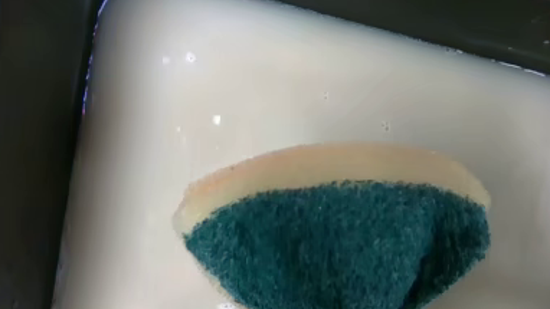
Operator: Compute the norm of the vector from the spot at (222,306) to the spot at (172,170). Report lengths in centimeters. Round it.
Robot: 5 cm.
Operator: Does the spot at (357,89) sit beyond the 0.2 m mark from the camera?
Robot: No.
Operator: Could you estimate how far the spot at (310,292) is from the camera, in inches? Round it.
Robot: 3 in.
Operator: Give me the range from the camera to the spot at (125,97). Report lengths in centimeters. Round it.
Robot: 14 cm.
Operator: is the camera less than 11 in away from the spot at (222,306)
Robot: Yes.
